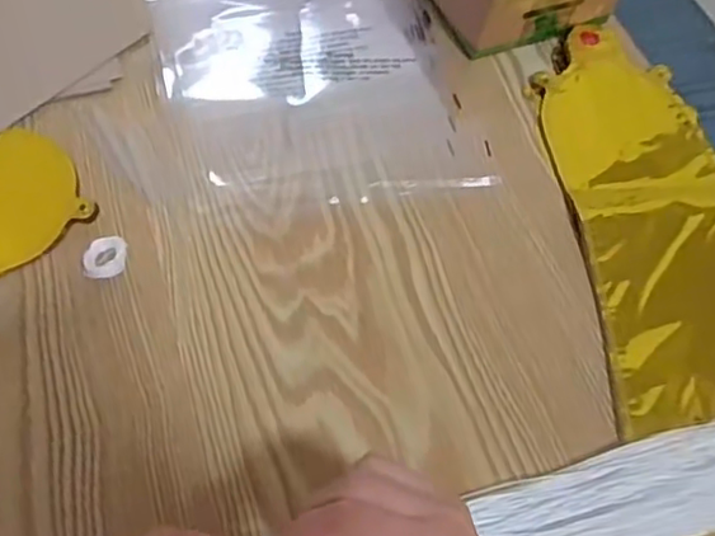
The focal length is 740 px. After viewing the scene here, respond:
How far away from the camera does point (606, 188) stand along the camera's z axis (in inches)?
20.47

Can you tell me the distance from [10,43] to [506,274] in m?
0.40

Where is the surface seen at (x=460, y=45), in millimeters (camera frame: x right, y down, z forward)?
(79, -174, 582)

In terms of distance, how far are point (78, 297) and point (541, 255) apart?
297 mm

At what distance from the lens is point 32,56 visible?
0.54 meters

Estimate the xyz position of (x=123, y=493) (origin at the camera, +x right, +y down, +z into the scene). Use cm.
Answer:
(-12.5, 12.0, 38.8)

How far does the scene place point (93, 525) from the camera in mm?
379

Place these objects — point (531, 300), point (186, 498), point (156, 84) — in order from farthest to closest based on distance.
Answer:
1. point (156, 84)
2. point (531, 300)
3. point (186, 498)

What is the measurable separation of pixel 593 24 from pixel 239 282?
1.180 feet

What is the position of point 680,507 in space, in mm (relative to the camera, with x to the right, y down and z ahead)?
(168, 125, 402)

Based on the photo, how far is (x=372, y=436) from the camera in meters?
0.42

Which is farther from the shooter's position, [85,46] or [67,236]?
[85,46]

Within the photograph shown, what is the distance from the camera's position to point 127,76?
532 millimetres

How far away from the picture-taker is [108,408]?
410 mm

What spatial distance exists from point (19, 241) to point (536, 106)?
37.8 cm

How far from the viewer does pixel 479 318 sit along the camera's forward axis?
0.47 m

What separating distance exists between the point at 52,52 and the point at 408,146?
278mm

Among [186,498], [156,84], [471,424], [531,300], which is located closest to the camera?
[186,498]

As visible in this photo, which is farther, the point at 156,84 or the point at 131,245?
the point at 156,84

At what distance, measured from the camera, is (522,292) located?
1.579 feet

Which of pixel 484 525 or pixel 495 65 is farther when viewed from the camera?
pixel 495 65

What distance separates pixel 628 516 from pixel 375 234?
0.719ft

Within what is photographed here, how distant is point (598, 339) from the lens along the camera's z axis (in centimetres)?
46.7
